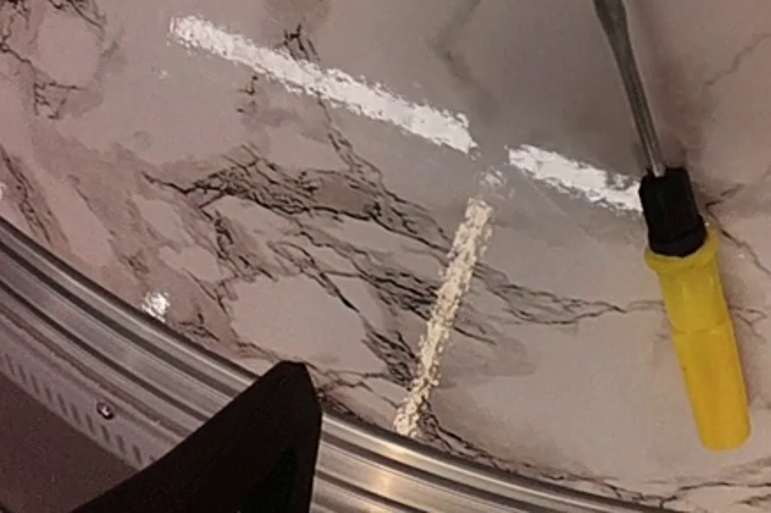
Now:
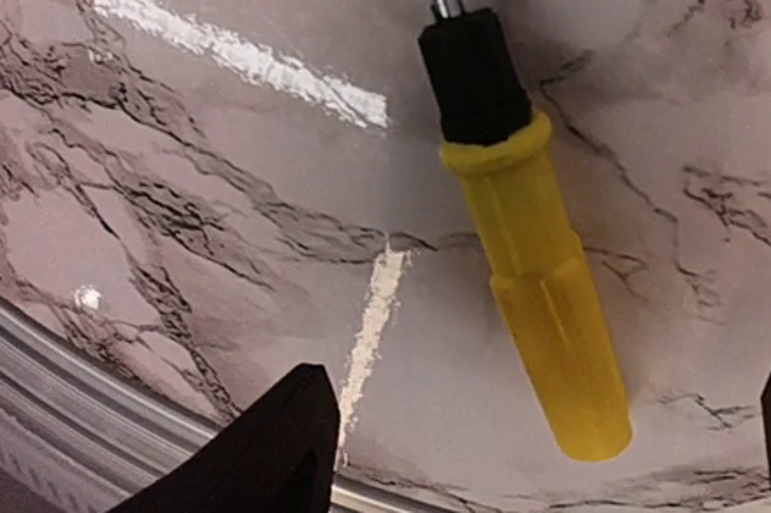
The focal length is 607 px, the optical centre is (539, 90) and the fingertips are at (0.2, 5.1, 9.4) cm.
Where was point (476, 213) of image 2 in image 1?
[667, 295]
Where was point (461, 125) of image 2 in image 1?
[666, 244]
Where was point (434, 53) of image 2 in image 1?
[649, 199]
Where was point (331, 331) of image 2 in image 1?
[536, 370]
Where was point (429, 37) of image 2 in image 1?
[646, 189]
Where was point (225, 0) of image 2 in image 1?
[478, 149]
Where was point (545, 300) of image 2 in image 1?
[706, 346]
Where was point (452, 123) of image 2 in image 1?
[659, 243]
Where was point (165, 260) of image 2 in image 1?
[401, 326]
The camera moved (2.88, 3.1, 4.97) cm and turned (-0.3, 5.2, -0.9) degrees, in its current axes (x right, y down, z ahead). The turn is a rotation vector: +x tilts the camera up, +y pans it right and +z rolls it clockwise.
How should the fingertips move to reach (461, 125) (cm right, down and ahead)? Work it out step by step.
In image 1: (666, 244)
Lens distortion: small
Corrected for the turn = (666, 244) rotated by (0.3, -5.2, 0.9) degrees = (607, 240)
Shift in x = 607 - 461 = 146 px
Pixels from centre = 607 - 539 = 68 px
Depth = (focal length × move right - pixels from centre × move ahead) / shift = (607 × 2.88 - 68 × 4.97) / 146 = (1748.16 - 337.96) / 146 = 1410.2 / 146 = 9.7 cm
Right of the camera = (x - centre x) × depth / focal length = (461 - 539) × 9.7 / 607 = -1.2 cm
Down from the camera = (y - centre y) × depth / focal length = (125 - 90) × 9.7 / 607 = 0.6 cm
From the fingertips = (right, down, depth) - fingertips = (-1.2, 0.6, 9.7) - (0.2, 5.1, 9.4) = (-1.4, -4.5, 0.3) cm
Between the fingers? no
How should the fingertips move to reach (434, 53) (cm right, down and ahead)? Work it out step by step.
In image 1: (649, 199)
Lens distortion: small
Corrected for the turn = (649, 199) rotated by (0.3, -5.2, 0.9) degrees = (591, 196)
Shift in x = 591 - 434 = 157 px
Pixels from centre = 591 - 539 = 52 px
Depth = (focal length × move right - pixels from centre × move ahead) / shift = (607 × 2.88 - 52 × 4.97) / 157 = (1748.16 - 258.44) / 157 = 1489.72 / 157 = 9.5 cm
Right of the camera = (x - centre x) × depth / focal length = (434 - 539) × 9.5 / 607 = -1.6 cm
Down from the camera = (y - centre y) × depth / focal length = (53 - 90) × 9.5 / 607 = -0.6 cm
From the fingertips = (right, down, depth) - fingertips = (-1.6, -0.6, 9.5) - (0.2, 5.1, 9.4) = (-1.8, -5.7, 0.1) cm
Between the fingers? no
